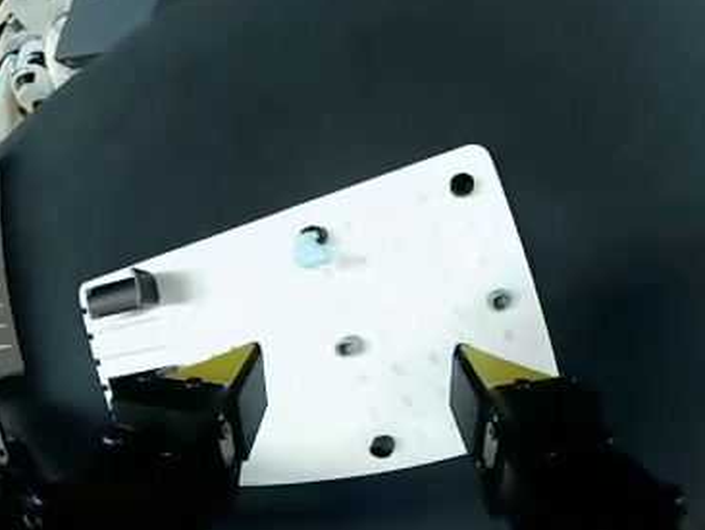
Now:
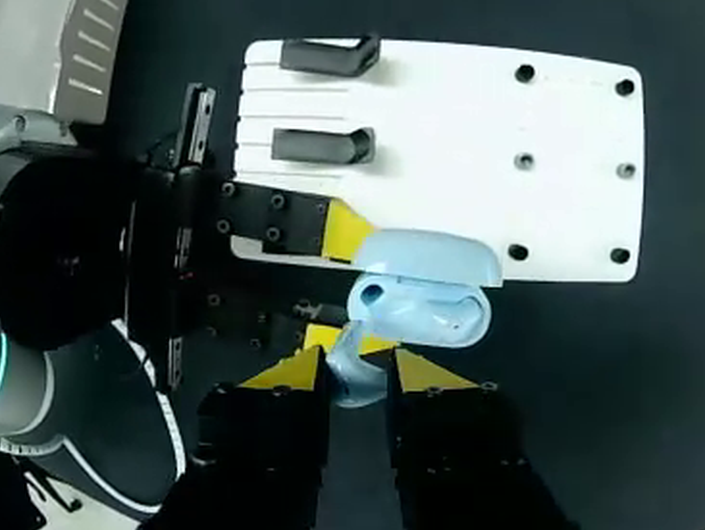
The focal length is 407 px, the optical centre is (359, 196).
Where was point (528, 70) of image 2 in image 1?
[316, 230]
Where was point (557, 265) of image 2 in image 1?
[442, 441]
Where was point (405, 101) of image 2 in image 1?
[210, 312]
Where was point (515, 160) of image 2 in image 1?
[336, 350]
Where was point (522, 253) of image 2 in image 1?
[388, 446]
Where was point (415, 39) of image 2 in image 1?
[201, 234]
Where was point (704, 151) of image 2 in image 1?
[628, 196]
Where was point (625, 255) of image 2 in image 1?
hidden
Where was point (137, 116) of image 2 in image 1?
[41, 362]
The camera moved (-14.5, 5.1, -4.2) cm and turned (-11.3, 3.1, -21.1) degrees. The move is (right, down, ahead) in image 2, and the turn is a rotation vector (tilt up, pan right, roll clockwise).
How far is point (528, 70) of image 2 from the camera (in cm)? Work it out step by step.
In image 1: (316, 230)
Lens distortion: too large to triangulate
Depth by eye ≈ 24.7 cm
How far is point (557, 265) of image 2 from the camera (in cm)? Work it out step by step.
In image 1: (442, 441)
Lens distortion: too large to triangulate
Depth by eye ≈ 25.3 cm
